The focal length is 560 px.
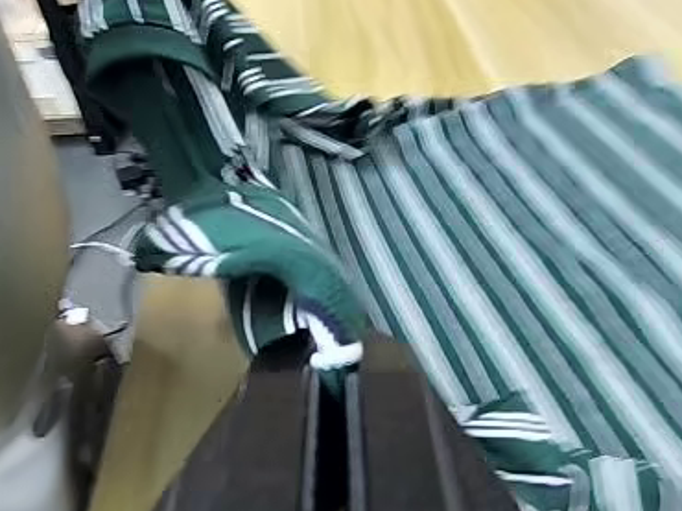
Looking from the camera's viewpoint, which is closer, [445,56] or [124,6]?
[124,6]

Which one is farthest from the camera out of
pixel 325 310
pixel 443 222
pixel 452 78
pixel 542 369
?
pixel 452 78

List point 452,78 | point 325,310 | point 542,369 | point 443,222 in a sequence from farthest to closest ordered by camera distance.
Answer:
point 452,78
point 443,222
point 542,369
point 325,310

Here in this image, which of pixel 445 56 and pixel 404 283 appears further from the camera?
pixel 445 56

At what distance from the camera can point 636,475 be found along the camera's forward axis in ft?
0.612

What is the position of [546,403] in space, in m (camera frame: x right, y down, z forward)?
(0.079, 0.057, 0.211)

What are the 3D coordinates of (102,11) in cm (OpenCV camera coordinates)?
(-9.5, -9.6, 22.9)

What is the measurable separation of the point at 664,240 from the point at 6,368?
0.282 m

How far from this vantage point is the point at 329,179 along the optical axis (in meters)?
0.326

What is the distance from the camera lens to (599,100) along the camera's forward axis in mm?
370

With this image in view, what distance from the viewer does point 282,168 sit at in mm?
325

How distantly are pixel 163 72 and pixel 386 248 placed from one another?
0.130 m

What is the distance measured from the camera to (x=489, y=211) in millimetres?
299

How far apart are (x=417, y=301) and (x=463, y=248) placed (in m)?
0.044

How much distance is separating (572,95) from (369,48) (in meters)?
0.167

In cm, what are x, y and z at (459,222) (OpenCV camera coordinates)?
(6.2, -1.7, 29.5)

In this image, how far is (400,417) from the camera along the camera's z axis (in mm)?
67

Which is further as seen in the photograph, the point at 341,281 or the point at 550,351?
the point at 550,351

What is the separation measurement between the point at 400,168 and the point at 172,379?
17.5 cm

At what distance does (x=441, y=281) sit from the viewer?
0.865 ft

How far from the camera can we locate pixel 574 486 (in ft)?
0.602

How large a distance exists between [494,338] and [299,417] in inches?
7.20

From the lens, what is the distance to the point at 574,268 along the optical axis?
26.2cm
